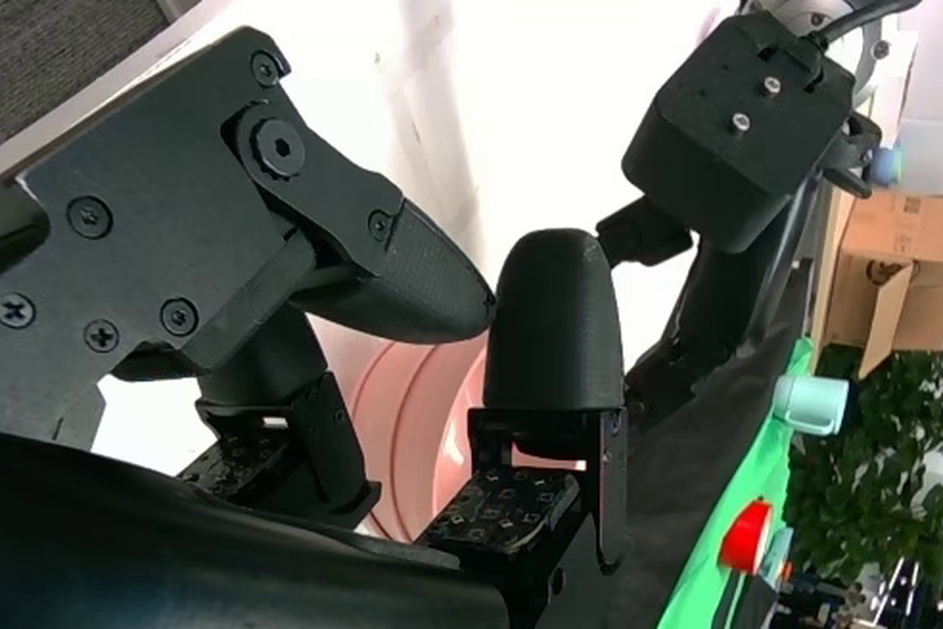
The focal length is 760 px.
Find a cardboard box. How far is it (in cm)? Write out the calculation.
Location: (909, 246)
Edges: (884, 360), (919, 197)
Apparent span = √((919 − 884)² + (360 − 197)²) = 167 px
Real span ≈ 43.9 cm
Depth = focal length × real span ÷ apparent span = 760 × 43.9 ÷ 167 = 199.8 cm
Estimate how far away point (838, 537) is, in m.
3.80
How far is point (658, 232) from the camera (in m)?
0.35
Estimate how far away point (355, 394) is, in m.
0.35
